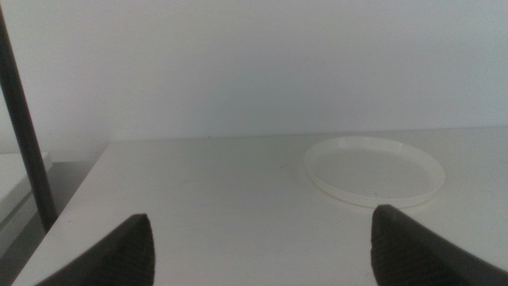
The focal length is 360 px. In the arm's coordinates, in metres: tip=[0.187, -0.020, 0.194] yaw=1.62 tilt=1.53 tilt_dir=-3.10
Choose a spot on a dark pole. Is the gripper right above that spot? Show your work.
Dark pole: at (27, 128)
Spot straight below the gripper: below the image
Gap right in the image ~ -0.252 m
Gap up in the image ~ 0.281 m
Image right, in the arm's axes = (cos(yaw), sin(yaw)) = (cos(1.62), sin(1.62)) = (-0.049, 0.999)
Image up, in the arm's axes = (-sin(yaw), cos(yaw)) = (-0.999, -0.049)
Move = gap right * image right + gap up * image up = -0.252 * (-0.049, 0.999) + 0.281 * (-0.999, -0.049) = (-0.268, -0.266) m
Goal = tip + move = (0.187, -0.020) + (-0.268, -0.266) = (-0.081, -0.286) m
Distance to move = sqrt((-0.268)**2 + (-0.266)**2) = 0.378 m
Lined up (within 0.02 m)? 0.378 >= 0.02, so no
